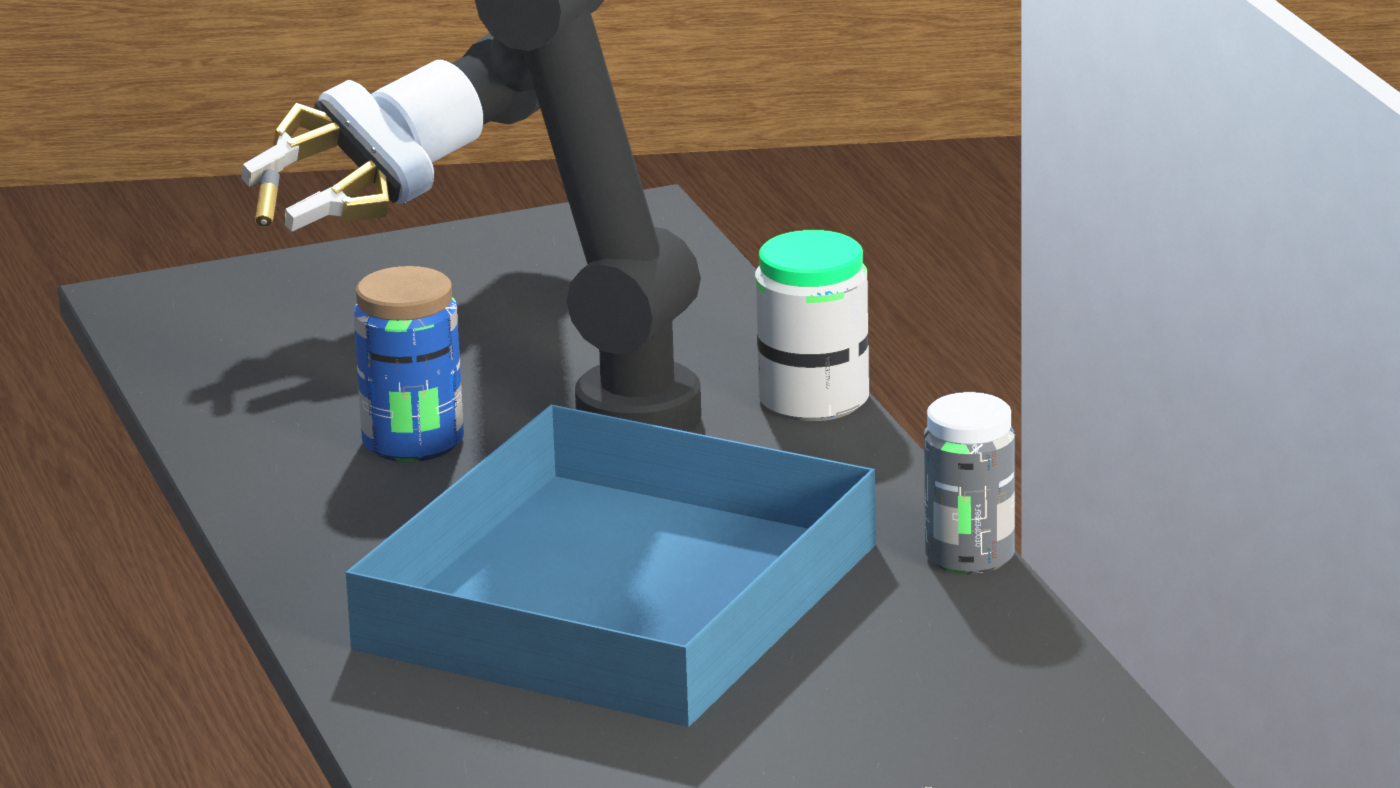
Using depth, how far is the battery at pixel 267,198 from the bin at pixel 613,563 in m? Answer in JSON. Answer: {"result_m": 0.50}
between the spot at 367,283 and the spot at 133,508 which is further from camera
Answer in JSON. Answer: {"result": "spot at 133,508"}
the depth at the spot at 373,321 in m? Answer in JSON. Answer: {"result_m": 3.63}
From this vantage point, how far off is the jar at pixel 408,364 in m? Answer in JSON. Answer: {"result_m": 3.64}
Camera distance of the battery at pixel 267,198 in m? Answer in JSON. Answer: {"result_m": 3.81}
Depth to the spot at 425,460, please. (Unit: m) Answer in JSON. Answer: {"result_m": 3.68}
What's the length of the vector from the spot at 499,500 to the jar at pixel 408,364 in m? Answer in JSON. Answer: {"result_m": 0.14}
